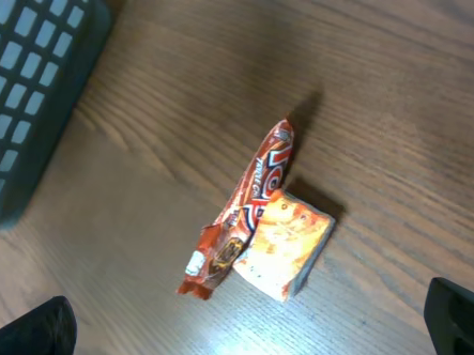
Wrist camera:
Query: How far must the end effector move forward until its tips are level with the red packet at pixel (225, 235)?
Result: 17.5cm
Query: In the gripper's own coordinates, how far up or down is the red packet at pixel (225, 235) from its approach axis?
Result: down by 8.3cm
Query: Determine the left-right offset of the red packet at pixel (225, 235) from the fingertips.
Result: left by 1.3cm
